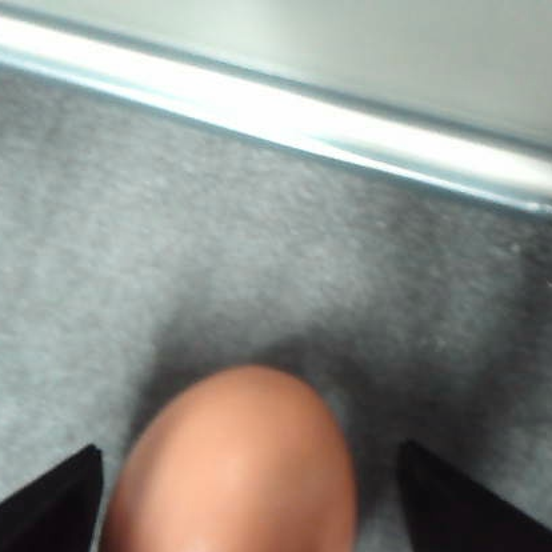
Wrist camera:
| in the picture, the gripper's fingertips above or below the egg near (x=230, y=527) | above |
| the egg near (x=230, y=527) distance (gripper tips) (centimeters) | 3.3 |
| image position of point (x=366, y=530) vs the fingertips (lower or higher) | lower |
